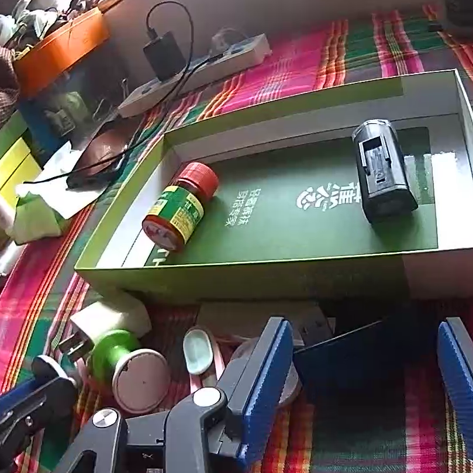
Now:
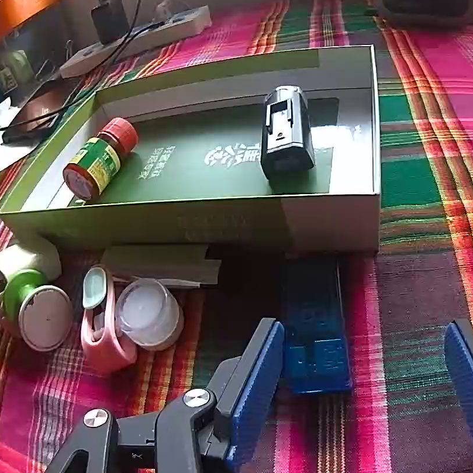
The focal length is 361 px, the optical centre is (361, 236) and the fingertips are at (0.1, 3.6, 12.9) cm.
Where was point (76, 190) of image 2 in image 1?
[159, 241]
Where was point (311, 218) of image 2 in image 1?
[432, 272]
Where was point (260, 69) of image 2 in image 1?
[340, 101]
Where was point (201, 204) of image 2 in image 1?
[312, 262]
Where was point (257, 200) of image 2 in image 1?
[374, 258]
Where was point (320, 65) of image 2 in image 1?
[403, 93]
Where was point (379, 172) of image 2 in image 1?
out of view
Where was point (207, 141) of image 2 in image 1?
[295, 182]
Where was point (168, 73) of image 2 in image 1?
[241, 111]
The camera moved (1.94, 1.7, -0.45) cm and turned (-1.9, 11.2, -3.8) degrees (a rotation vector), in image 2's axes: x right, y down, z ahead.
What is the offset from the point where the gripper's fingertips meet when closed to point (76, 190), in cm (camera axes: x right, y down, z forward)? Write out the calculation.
Same point in image 1: (159, 241)
Lens distortion: too large to triangulate
Estimated depth ≈ 18.0 cm
Right of the camera ≈ -18.6 cm
Down from the camera ≈ -3.0 cm
Offset = (right, down, depth) − fingertips = (-18.6, -3.0, 18.0) − (0.1, 3.6, 12.9) = (-18.7, -6.6, 5.1) cm
Is that point where the fingertips would close? no
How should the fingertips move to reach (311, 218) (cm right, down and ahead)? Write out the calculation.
Same point in image 1: (432, 272)
Lens distortion: small
Corrected for the turn = (432, 272) rotated by (1.9, -11.2, 3.8) degrees = (358, 262)
Shift in x = 358 − 311 = 47 px
Pixels from centre = 358 − 361 = -3 px
Depth = (focal length × move right − pixels from centre × move ahead) / shift = (361 × 1.94 − (-3) × (-0.45)) / 47 = (700.34 − 1.35) / 47 = 698.99 / 47 = 14.9 cm
Right of the camera = (x − centre x) × depth / focal length = (311 − 361) × 14.9 / 361 = -2.1 cm
Down from the camera = (y − centre y) × depth / focal length = (218 − 236) × 14.9 / 361 = -0.7 cm
Offset = (right, down, depth) − fingertips = (-2.1, -0.7, 14.9) − (0.1, 3.6, 12.9) = (-2.2, -4.3, 2.0) cm
Is that point where the fingertips would close? no
